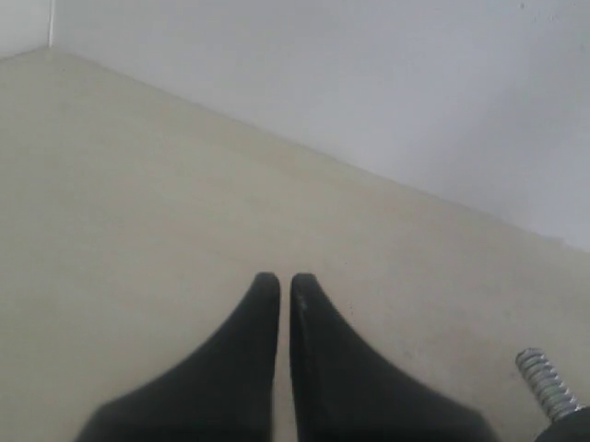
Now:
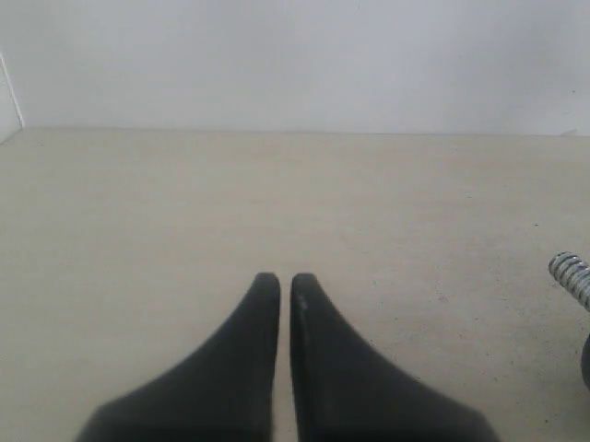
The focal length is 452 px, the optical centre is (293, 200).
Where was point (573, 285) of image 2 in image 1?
[535, 382]
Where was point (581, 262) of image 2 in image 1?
[547, 363]
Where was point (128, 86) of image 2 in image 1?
[168, 44]
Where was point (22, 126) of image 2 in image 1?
[49, 44]
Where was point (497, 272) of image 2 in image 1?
[464, 344]
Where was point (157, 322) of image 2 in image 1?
[132, 284]
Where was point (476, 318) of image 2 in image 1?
[434, 381]
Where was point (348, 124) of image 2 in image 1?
[363, 156]
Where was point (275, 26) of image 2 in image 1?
[329, 41]
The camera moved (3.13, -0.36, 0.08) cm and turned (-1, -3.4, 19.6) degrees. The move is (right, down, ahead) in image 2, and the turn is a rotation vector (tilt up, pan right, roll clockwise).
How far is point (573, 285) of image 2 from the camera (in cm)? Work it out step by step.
Match in image 1: (535, 382)
Lens distortion: small
Without the rotation = (535, 382) rotated by (1, 3.4, -19.6) degrees = (617, 281)
Parallax in x = 617 - 573 = 44 px
Pixels from centre = 617 - 293 = 324 px
Depth = (focal length * move right - pixels from centre * move ahead) / parallax = (452 * 3.13 - 324 * 0.08) / 44 = (1414.76 - 25.92) / 44 = 1388.84 / 44 = 31.6 cm
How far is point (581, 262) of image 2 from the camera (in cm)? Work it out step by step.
Match in image 1: (547, 363)
Lens distortion: small
Without the rotation = (547, 363) rotated by (1, 3.4, -19.6) degrees = (623, 258)
Parallax in x = 623 - 581 = 42 px
Pixels from centre = 623 - 293 = 330 px
Depth = (focal length * move right - pixels from centre * move ahead) / parallax = (452 * 3.13 - 330 * 0.08) / 42 = (1414.76 - 26.4) / 42 = 1388.36 / 42 = 33.1 cm
